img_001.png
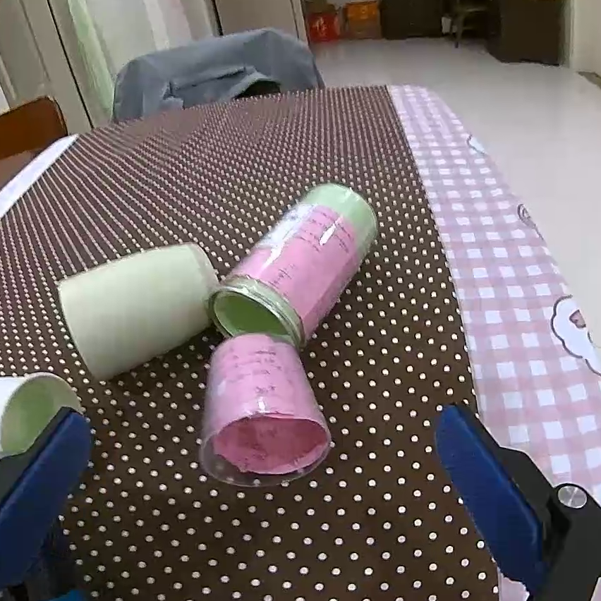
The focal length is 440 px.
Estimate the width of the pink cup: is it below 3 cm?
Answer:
No.
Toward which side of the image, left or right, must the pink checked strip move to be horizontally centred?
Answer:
Left.
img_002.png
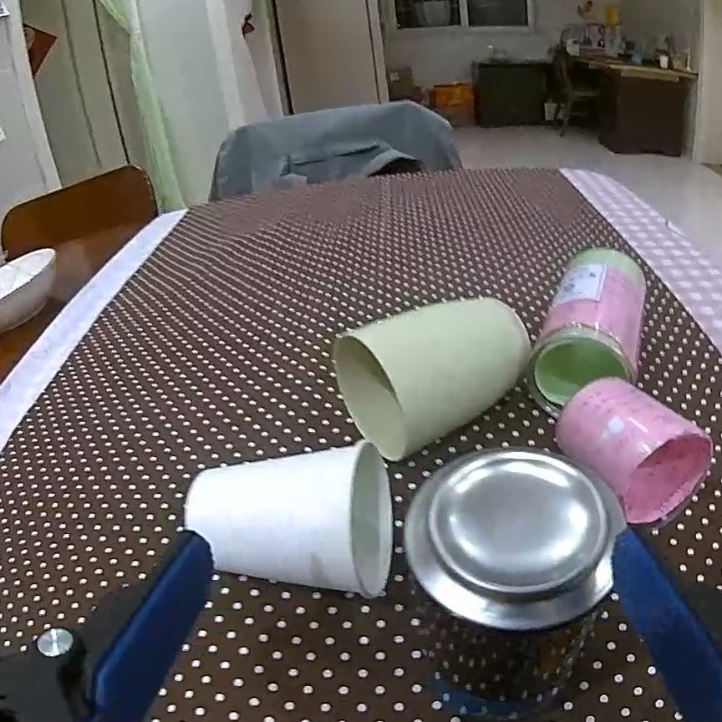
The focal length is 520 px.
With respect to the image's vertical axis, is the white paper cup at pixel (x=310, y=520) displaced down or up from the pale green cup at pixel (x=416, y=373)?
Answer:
Down.
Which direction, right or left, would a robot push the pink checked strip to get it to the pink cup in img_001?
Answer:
Left.
